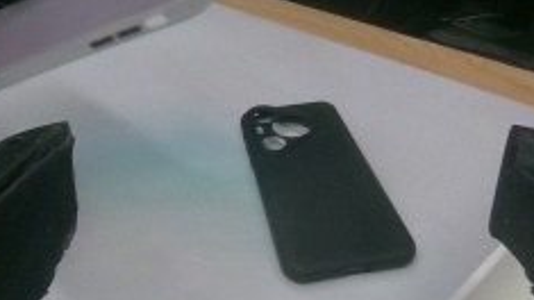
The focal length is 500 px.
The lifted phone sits 22.3 cm from the camera.
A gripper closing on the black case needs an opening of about 7.6 cm.
